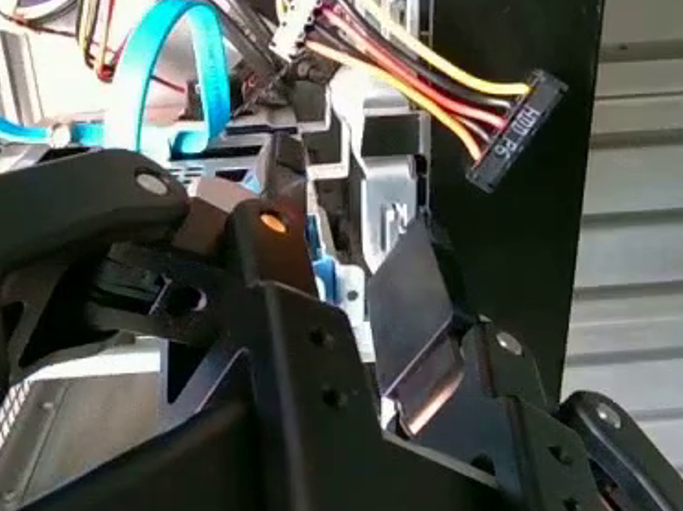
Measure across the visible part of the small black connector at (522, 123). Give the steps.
Actual size ≈ 2.4 cm
Edges: (480, 187), (553, 77)
Size in pixels = √((553 − 480)² + (187 − 77)²) = 132 px
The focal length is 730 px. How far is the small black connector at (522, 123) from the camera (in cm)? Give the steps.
Distance = focal length × actual size / size in pixels = 730 × 2.4 / 132 = 13.3 cm
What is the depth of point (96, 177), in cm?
10.5
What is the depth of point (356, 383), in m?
0.088
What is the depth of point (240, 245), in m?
0.111
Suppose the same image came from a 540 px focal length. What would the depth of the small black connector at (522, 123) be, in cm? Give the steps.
Distance = focal length × actual size / size in pixels = 540 × 2.4 / 132 = 9.8 cm
